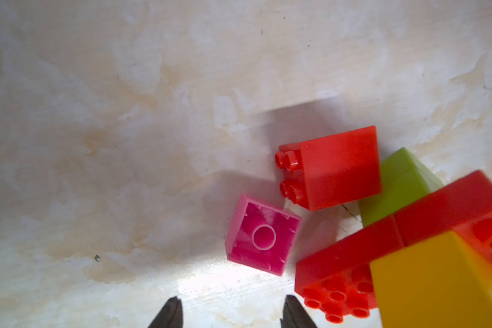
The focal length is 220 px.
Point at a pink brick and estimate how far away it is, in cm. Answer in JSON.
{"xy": [262, 235], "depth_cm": 11.6}
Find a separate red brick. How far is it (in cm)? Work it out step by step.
Location: (336, 165)
Endpoints: (323, 137), (338, 204)
Apparent size = sqrt((338 - 323)^2 + (204 - 137)^2) = 69 px
Actual size ≈ 3.2 cm
Depth = focal length * actual size / apparent size = 220 * 3.2 / 69 = 10.2 cm
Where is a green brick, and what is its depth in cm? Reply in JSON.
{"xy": [401, 182], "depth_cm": 10.9}
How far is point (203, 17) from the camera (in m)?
0.121
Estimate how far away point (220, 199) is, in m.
0.134
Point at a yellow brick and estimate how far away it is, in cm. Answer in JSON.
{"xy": [442, 304], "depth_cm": 6.8}
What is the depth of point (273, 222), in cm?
12.1
